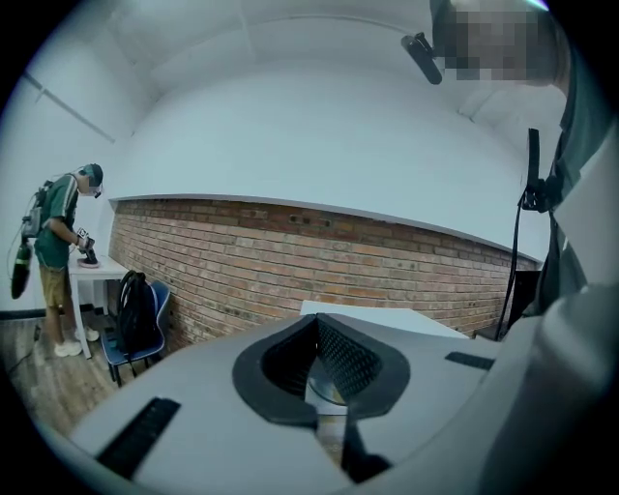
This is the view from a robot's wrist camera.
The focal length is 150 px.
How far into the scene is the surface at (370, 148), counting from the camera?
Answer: Somewhere near 73.6cm.
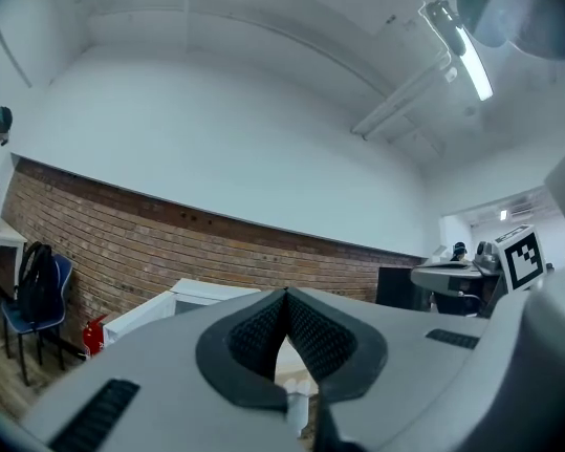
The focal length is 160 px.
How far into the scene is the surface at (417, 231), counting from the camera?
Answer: Somewhere near 203.6cm.
